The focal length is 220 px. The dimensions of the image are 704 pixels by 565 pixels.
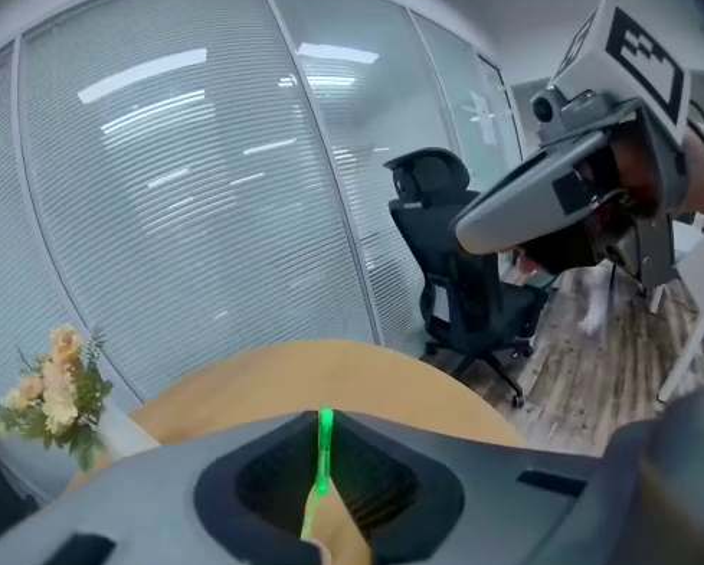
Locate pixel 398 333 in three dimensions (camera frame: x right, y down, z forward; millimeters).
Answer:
(276, 298, 1258)

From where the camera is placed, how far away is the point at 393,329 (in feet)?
4.034

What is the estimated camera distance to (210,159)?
0.600 meters

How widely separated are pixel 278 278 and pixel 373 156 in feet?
2.370

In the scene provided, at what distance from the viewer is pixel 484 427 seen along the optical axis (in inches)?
10.13

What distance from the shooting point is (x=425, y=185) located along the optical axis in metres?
0.699

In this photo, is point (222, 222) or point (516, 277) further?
point (516, 277)

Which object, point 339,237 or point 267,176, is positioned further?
point 339,237

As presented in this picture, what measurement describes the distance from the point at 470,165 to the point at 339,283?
1.389m

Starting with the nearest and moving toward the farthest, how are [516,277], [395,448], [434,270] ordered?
[395,448] < [434,270] < [516,277]

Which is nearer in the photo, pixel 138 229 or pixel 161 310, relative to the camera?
pixel 138 229

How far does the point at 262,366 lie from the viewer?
1.711 ft

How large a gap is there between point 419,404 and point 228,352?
707 mm

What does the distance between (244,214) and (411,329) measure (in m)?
1.111

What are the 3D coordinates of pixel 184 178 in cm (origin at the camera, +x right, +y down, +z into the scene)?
(-53.2, -36.2, 56.1)

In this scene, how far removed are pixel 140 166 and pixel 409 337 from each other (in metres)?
1.528

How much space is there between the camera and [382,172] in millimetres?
1018

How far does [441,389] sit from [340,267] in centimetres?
70.4

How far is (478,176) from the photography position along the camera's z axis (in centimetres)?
156.8

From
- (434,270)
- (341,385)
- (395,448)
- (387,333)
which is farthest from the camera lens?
(387,333)

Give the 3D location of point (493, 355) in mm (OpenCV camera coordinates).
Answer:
(763, 367, 1039)

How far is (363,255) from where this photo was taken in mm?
1024

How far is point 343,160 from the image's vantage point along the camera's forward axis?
2.914ft
